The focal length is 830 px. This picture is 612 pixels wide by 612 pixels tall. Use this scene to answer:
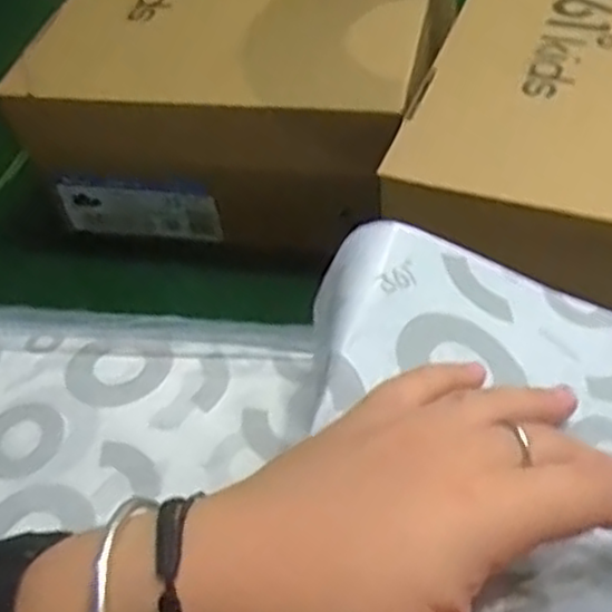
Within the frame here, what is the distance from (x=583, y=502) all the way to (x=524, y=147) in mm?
221

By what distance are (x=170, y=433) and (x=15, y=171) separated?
312 millimetres

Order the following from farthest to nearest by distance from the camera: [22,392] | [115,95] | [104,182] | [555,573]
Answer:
[104,182]
[115,95]
[22,392]
[555,573]

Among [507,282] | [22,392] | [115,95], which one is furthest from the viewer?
[115,95]

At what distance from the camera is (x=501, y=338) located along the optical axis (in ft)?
0.997

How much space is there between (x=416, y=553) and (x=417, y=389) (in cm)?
6.9

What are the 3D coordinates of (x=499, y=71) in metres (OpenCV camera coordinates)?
(0.102, -0.123, 0.425)

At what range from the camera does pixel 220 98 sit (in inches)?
17.81

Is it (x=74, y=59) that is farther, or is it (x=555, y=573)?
(x=74, y=59)

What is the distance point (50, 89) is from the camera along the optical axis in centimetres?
45.6

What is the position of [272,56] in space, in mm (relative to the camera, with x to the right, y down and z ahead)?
(-19, -142, 467)

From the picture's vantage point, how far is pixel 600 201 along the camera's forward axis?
36.5 centimetres

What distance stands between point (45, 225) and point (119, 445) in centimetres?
22.5

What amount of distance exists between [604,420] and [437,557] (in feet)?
0.390

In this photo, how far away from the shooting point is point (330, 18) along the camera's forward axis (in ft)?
1.589

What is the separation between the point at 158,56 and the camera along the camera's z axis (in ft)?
1.552

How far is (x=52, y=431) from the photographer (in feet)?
1.202

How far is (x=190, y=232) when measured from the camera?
530 millimetres

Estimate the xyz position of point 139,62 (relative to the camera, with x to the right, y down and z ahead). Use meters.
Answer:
(-0.094, -0.138, 0.469)

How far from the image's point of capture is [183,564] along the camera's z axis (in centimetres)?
19.7

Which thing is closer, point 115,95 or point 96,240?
point 115,95

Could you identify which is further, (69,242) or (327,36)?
(69,242)

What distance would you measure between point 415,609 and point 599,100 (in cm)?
30.4
